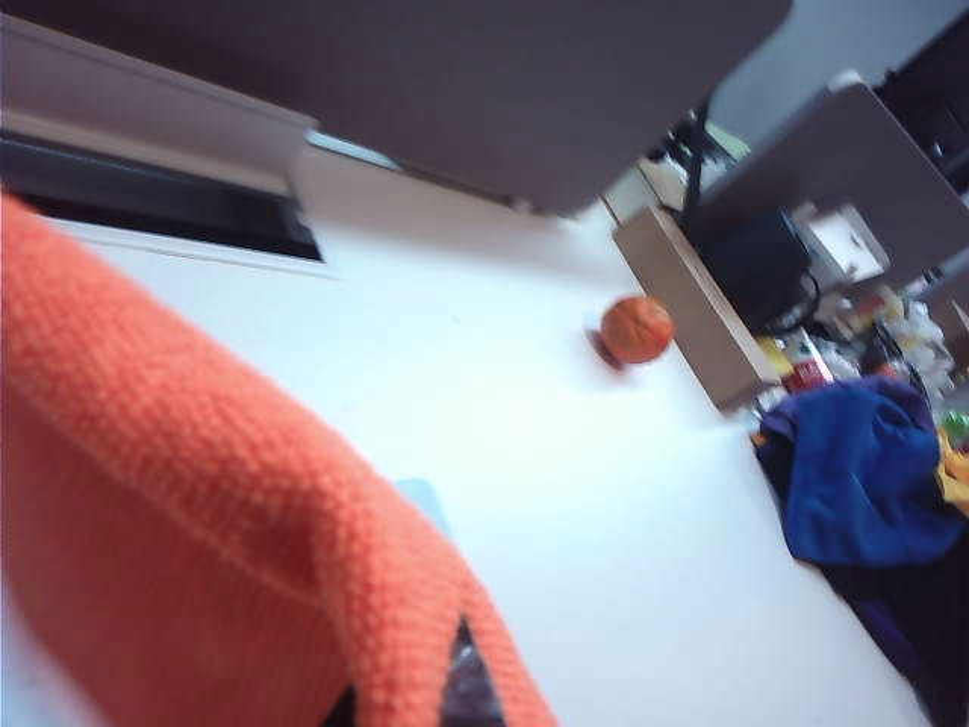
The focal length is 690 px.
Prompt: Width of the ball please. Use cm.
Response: Roughly 7.6 centimetres.

